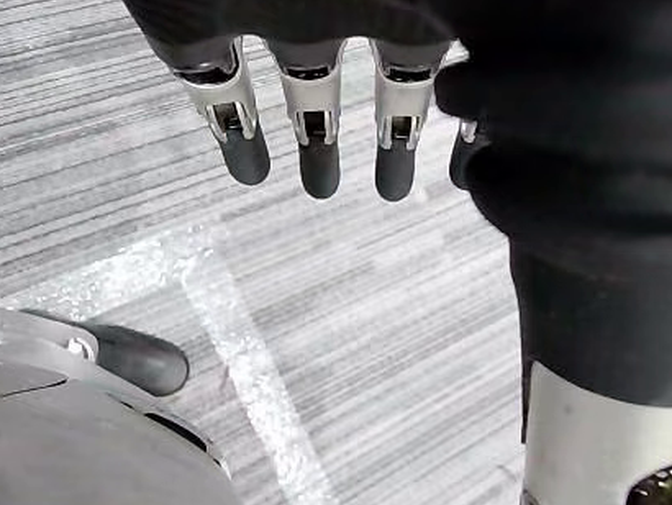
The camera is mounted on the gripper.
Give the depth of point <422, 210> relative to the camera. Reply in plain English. The range from the camera to point <422, 210> is 62.4 cm.
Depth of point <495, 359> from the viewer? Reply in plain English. The distance from the camera to point <495, 359> is 64.2 cm.
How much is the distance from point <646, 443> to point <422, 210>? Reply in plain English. The Euclidean distance from point <646, 443> to point <422, 210> measures 56.7 cm.
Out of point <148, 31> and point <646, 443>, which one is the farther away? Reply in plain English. Out of point <148, 31> and point <646, 443>, the one further from the camera is point <148, 31>.
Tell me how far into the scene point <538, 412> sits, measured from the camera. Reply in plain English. Seen from the camera, point <538, 412> lies at a depth of 7.6 cm.
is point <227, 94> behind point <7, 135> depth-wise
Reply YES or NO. NO
